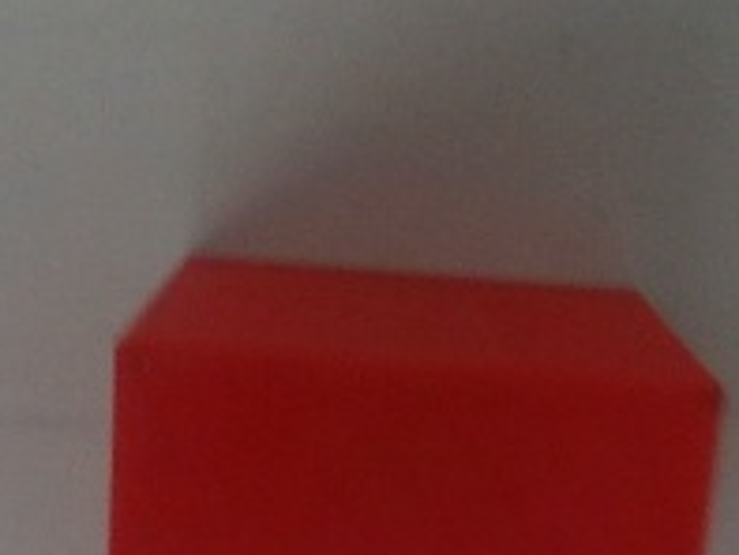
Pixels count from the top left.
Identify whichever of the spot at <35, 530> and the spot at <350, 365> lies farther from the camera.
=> spot at <35, 530>
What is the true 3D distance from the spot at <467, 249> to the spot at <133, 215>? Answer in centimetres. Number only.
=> 3.5
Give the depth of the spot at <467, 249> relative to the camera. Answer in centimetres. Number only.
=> 17.8
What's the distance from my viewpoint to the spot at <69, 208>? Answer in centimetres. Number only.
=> 17.7
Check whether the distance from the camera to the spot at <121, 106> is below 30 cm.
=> yep
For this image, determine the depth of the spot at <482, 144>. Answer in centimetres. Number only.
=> 17.7
